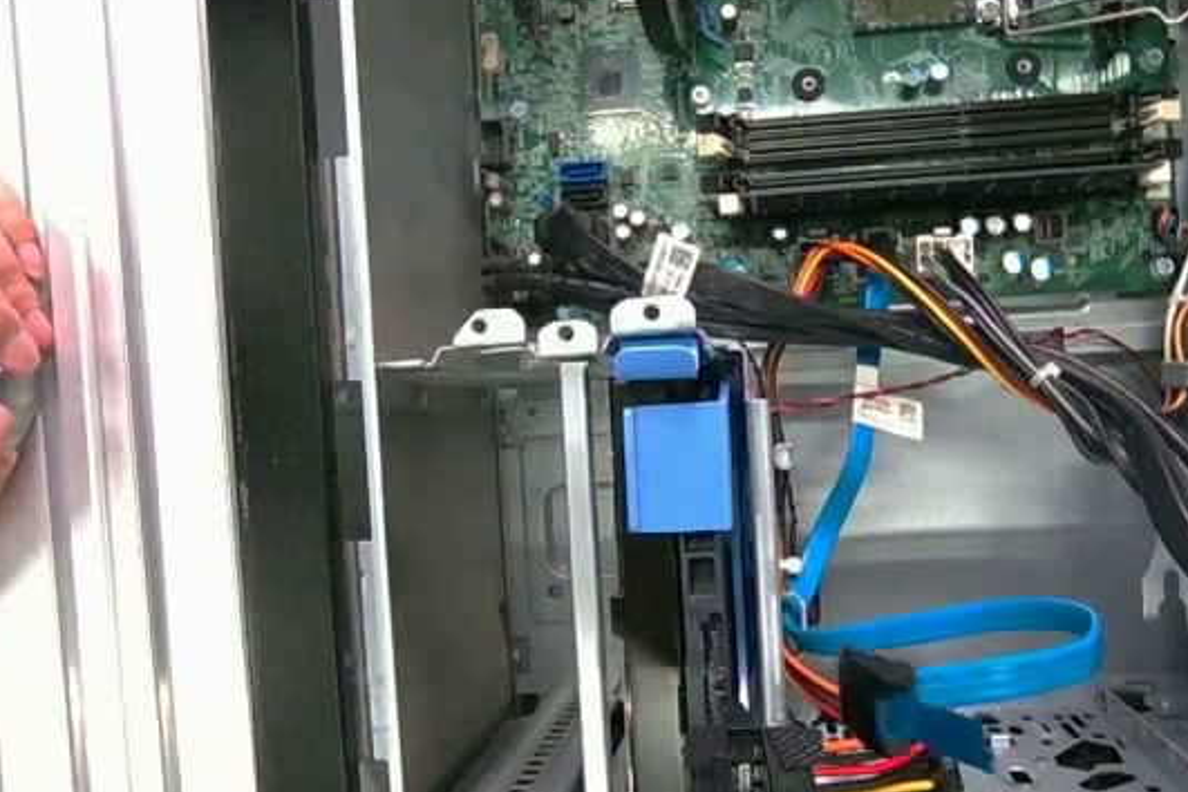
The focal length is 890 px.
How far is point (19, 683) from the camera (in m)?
0.37
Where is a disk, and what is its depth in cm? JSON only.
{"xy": [663, 439], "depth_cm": 18.2}
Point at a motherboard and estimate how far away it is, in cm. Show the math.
Position in the image: (920, 12)
Edge pixels: (479, 88), (1171, 88)
Size in pixels = 1171 − 479 = 692 px
Physical size ≈ 24.5 cm
Depth = focal length × physical size ÷ size in pixels = 890 × 24.5 ÷ 692 = 31.5 cm
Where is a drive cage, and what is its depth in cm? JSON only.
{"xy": [540, 553], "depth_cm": 34.1}
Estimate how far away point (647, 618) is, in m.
0.19
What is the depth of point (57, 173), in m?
0.36
